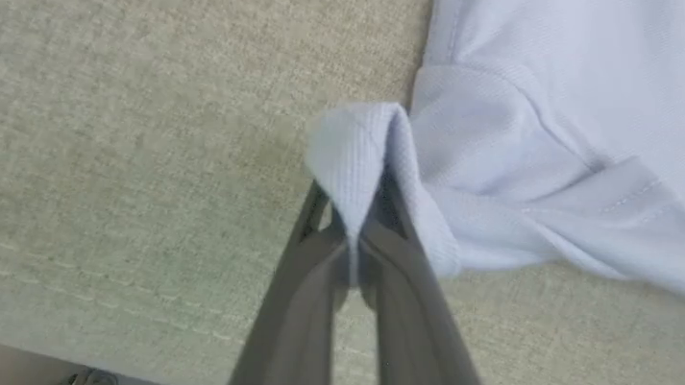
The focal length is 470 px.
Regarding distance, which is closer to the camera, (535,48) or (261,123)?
(261,123)

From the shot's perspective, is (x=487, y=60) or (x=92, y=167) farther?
(x=487, y=60)

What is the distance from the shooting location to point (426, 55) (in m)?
0.142

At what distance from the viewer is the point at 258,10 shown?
0.395ft

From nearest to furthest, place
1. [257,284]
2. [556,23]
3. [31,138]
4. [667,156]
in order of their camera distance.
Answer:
[31,138] → [257,284] → [556,23] → [667,156]

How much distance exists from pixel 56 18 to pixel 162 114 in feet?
0.107

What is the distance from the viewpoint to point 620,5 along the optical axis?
6.90 inches

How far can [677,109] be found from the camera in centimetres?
18.9

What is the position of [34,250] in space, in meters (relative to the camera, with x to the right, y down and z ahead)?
(-0.076, 0.014, 0.116)

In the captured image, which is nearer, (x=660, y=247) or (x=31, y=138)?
(x=31, y=138)

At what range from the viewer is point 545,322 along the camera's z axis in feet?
0.580

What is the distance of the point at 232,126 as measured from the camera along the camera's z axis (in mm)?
124

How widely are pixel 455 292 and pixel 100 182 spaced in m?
0.113

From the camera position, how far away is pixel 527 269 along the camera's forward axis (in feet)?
0.557

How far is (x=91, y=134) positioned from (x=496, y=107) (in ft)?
0.372

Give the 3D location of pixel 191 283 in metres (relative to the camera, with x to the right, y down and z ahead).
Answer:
(-0.041, 0.024, 0.131)

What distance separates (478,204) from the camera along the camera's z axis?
0.473 feet

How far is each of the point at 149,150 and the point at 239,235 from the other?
1.31 inches

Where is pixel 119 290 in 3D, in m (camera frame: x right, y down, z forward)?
(-0.058, 0.025, 0.125)

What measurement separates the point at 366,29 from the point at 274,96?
3.4 centimetres

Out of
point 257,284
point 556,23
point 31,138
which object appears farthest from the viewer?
point 556,23

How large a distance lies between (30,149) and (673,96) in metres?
0.224

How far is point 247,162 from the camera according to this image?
12.7cm
